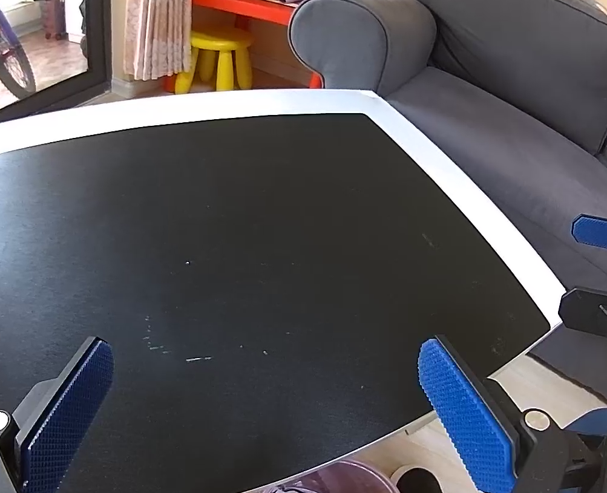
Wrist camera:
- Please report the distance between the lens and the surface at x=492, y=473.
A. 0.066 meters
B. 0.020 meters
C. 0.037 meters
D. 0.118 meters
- A
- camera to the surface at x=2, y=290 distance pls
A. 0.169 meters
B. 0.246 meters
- B
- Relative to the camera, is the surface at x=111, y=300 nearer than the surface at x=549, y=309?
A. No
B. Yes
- B
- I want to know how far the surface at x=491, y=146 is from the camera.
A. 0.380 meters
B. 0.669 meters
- B
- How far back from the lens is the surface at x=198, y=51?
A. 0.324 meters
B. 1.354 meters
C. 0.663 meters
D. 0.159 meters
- B
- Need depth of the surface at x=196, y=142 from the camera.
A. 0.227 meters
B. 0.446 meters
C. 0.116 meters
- B
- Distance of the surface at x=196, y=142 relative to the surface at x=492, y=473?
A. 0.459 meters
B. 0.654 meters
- A
